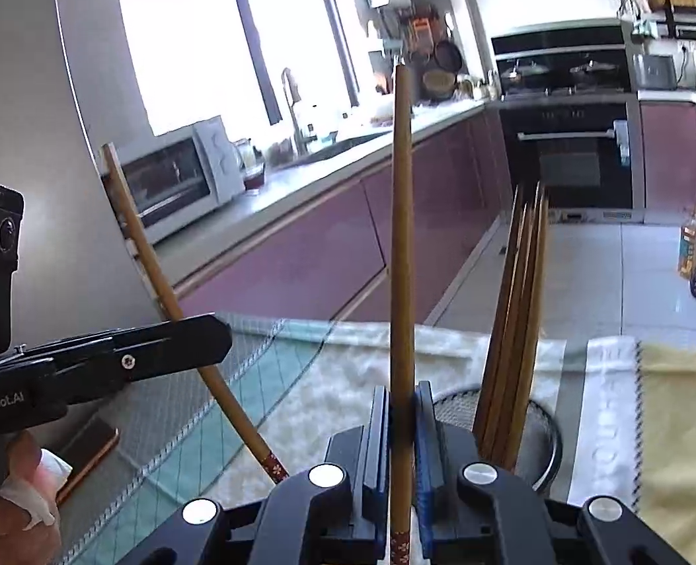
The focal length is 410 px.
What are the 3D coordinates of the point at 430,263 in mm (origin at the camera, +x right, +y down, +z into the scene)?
(341, -80, 1656)

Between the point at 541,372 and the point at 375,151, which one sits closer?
the point at 541,372

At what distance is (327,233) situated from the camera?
1114mm

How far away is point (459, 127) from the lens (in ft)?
6.22

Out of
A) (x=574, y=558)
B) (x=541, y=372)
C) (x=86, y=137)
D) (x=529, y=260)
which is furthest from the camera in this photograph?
(x=86, y=137)

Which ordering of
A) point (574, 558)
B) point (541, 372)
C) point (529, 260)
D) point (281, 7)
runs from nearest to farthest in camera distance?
1. point (574, 558)
2. point (529, 260)
3. point (541, 372)
4. point (281, 7)

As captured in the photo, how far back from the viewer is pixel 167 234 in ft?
3.10

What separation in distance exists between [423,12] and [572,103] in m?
1.30

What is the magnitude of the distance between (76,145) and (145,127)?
0.81 meters

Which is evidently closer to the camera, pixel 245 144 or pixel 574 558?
pixel 574 558

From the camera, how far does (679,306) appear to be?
1.27 m

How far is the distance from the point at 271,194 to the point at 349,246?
288mm

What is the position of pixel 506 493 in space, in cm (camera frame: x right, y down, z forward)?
(3.1, 4.2, 6.9)

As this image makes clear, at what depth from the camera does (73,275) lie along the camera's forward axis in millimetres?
507

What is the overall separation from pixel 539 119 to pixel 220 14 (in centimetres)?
178.3

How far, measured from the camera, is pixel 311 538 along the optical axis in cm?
6.4

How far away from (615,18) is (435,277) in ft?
6.87

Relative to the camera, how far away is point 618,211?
6.486 ft

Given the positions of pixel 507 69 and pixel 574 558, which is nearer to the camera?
pixel 574 558

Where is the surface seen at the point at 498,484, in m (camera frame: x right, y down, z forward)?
(0.030, 0.042, 0.072)

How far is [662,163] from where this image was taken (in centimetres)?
167.6

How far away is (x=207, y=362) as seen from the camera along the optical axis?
0.15 metres

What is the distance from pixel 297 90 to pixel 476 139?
1118 mm
